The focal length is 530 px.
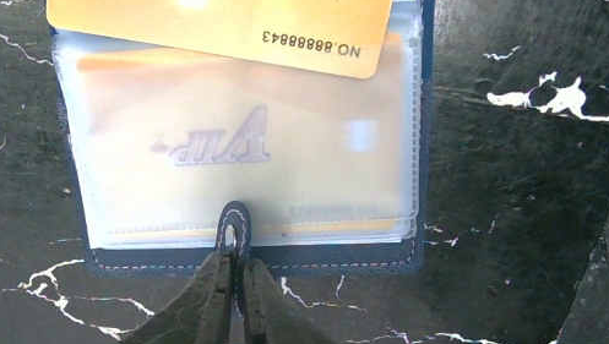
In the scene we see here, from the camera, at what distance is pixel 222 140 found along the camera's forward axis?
14.5 centimetres

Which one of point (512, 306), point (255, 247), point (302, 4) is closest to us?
point (302, 4)

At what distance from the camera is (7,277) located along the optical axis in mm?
167

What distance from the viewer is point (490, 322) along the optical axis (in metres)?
0.177

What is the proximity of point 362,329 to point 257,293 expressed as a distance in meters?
0.077

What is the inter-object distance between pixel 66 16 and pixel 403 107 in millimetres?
90

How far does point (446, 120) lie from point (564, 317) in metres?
0.078

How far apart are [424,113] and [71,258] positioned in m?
0.118

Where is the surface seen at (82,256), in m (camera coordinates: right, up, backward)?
(-0.073, -0.028, -0.165)

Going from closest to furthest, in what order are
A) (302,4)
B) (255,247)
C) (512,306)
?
(302,4), (255,247), (512,306)

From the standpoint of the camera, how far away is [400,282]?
0.171 meters

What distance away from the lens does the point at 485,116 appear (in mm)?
157

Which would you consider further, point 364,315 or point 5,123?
point 364,315

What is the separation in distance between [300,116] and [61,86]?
0.067m

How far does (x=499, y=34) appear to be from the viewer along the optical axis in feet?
0.493

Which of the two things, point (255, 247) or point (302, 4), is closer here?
point (302, 4)

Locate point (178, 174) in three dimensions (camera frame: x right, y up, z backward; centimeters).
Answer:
(-3.6, -0.1, -14.8)

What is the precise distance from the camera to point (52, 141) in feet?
0.505

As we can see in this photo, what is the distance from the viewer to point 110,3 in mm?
131

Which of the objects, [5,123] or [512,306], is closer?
[5,123]

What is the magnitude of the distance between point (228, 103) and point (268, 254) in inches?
1.82

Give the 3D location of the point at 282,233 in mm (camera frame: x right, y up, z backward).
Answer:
(-7, -18, -154)

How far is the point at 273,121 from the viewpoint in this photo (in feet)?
0.470
